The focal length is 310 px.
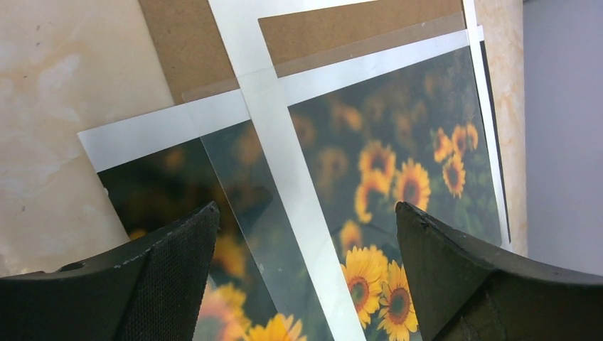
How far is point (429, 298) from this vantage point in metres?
0.11

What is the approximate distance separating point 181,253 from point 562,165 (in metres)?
0.57

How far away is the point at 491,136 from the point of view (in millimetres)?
364

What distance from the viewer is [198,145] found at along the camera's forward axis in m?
0.15

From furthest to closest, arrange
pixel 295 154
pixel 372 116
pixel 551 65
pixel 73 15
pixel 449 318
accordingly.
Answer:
pixel 551 65 → pixel 372 116 → pixel 295 154 → pixel 73 15 → pixel 449 318

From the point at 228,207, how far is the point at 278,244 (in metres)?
0.04

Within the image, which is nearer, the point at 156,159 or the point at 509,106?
the point at 156,159

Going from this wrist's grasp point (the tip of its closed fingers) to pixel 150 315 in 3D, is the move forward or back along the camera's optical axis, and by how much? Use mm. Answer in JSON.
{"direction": "back", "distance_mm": 64}

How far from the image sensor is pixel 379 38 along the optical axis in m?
0.23

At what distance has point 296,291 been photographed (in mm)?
187

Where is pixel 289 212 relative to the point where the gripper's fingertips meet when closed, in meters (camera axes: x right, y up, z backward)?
(-0.010, -0.005, -0.033)

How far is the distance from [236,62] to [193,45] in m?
0.02

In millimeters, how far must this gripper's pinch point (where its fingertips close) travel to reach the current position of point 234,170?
44

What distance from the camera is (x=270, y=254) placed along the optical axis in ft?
0.57

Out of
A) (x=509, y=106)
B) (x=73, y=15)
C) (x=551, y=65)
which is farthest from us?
(x=551, y=65)

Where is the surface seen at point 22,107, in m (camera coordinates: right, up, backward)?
(-0.102, 0.023, -0.109)

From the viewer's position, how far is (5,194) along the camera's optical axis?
107 millimetres

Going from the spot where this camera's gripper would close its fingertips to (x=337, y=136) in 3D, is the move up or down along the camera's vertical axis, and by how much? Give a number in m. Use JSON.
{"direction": "up", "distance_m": 0.042}

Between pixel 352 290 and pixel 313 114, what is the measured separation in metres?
0.13

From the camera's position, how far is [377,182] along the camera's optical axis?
0.23m

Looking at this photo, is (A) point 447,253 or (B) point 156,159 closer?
(A) point 447,253

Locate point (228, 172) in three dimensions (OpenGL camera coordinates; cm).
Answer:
(-4.0, -0.1, -15.9)

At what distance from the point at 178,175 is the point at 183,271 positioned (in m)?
0.05

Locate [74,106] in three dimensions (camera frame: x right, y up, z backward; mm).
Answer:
(-91, 25, -119)

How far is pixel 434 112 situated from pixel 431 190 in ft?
0.23

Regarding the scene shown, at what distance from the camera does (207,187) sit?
0.498ft

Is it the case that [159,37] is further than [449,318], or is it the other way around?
[159,37]
